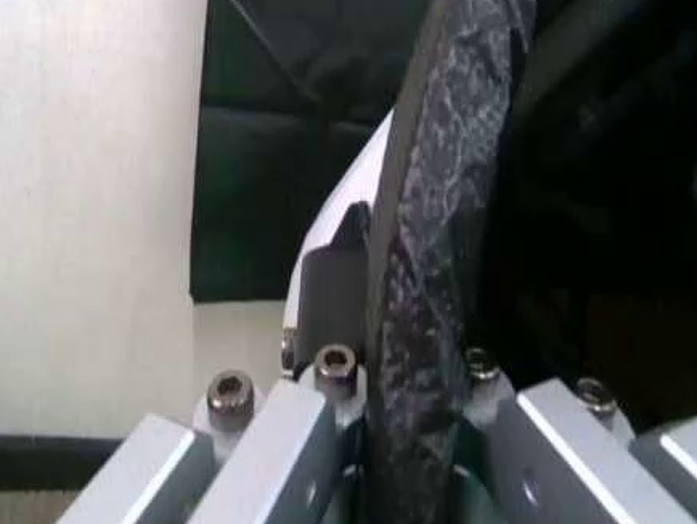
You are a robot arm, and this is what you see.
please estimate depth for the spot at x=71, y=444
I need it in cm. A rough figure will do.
Looks like 47 centimetres.
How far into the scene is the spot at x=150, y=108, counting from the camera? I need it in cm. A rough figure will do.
It's about 36 centimetres away.
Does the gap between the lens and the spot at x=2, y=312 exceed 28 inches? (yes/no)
no
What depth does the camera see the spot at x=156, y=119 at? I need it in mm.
Somewhere near 369 millimetres.
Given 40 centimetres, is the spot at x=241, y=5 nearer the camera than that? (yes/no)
yes
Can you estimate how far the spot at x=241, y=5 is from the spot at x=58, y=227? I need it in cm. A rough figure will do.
Roughly 19 centimetres in a straight line.
